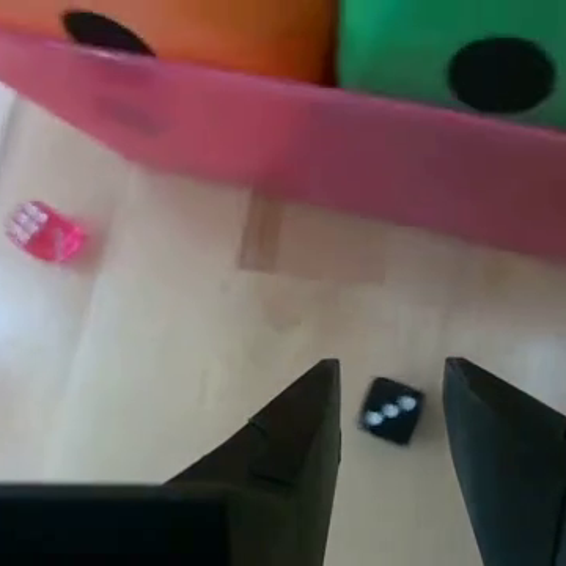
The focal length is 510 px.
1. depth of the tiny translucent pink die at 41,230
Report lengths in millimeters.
148
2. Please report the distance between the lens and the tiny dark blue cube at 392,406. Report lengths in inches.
4.7
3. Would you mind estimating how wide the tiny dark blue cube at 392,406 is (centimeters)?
1.3
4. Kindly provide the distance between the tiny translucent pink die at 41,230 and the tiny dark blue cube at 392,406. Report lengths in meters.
0.113
